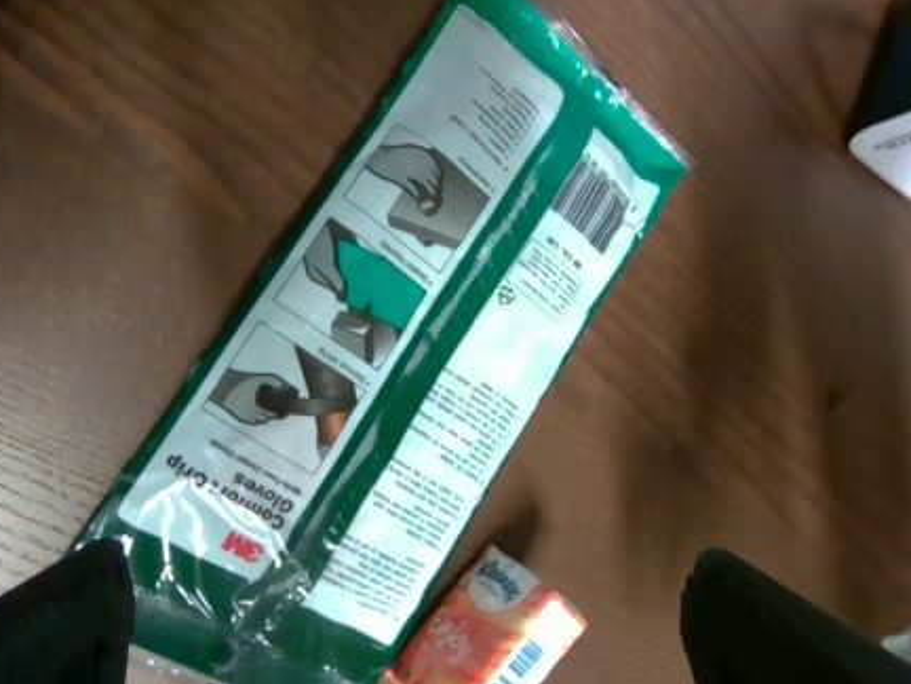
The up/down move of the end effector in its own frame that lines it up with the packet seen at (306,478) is 3.7 in down.
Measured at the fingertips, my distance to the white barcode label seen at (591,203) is 9.7 in.
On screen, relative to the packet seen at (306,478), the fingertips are lower.
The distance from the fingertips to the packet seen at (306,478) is 7.0 in.
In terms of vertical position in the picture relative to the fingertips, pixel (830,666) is further down.
